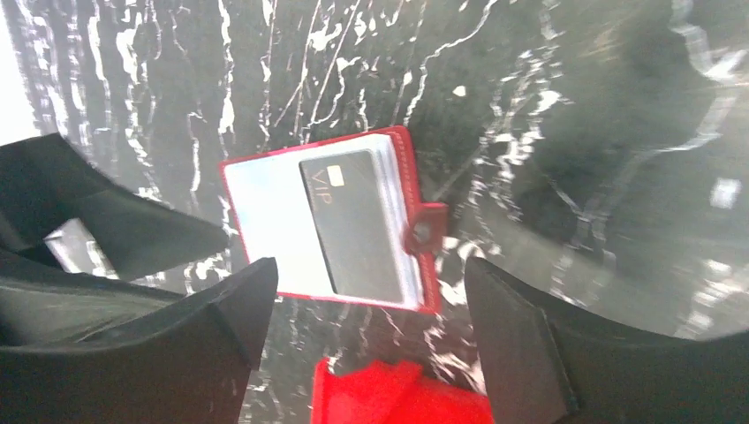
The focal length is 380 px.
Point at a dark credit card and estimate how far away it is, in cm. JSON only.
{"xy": [339, 176], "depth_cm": 20.7}
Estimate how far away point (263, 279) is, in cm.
13.2
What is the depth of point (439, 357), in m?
0.23
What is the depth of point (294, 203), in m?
0.24
